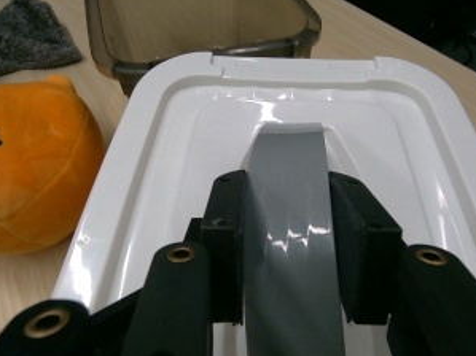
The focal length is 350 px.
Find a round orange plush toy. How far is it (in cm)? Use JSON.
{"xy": [7, 169], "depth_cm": 21.0}
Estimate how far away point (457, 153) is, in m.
0.151
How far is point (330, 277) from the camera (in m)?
0.078
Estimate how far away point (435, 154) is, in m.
0.163
